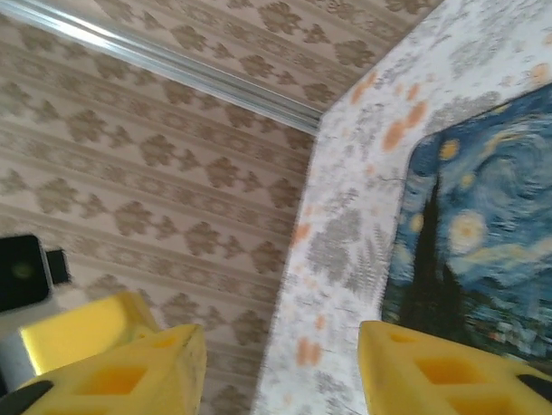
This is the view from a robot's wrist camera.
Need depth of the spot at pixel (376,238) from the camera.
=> 39.2 centimeters
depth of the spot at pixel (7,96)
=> 63.4 centimeters
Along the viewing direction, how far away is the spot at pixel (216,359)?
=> 66.9 centimeters
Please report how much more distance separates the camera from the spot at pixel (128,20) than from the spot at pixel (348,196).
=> 15.7 centimeters
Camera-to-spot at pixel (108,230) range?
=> 65.1 centimeters
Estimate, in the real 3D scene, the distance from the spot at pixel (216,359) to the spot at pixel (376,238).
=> 43.6 centimeters
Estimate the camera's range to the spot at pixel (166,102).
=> 72.1 centimeters
